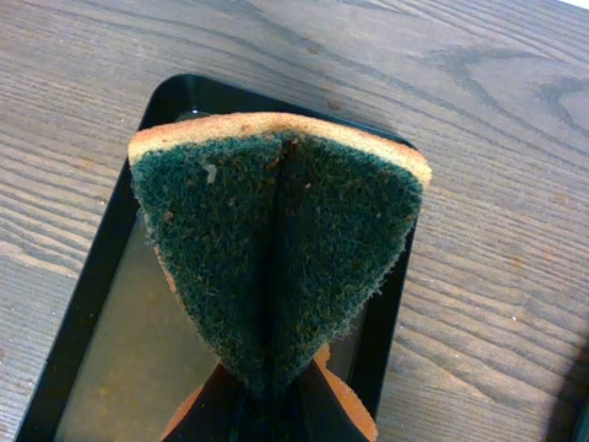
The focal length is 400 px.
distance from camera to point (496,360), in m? Point (496,360) sits 0.29 m from the camera.
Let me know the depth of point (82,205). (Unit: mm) The distance between the lens and point (82,205) is 271 mm.
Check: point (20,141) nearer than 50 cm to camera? yep
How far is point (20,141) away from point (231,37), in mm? A string stretched from point (20,141) to point (231,37) would measure 181 mm.
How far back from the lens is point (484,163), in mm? From the lens, point (484,163) is about 327 mm away.
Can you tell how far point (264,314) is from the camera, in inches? The camera sees point (264,314) at a depth of 3 in.
